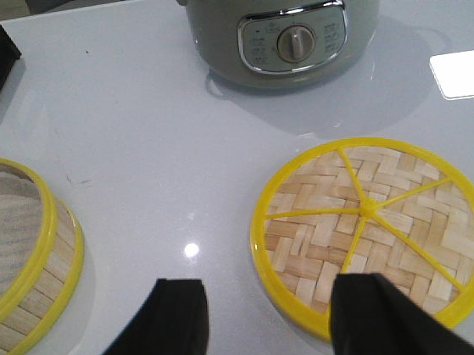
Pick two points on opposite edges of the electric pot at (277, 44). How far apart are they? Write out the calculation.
True size ≈ 21.1 cm
Opposite edges: (196, 44), (366, 44)
Size in pixels = 366 - 196 = 170 px
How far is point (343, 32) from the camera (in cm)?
46.8
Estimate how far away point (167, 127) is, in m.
0.535
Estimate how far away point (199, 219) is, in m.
0.446
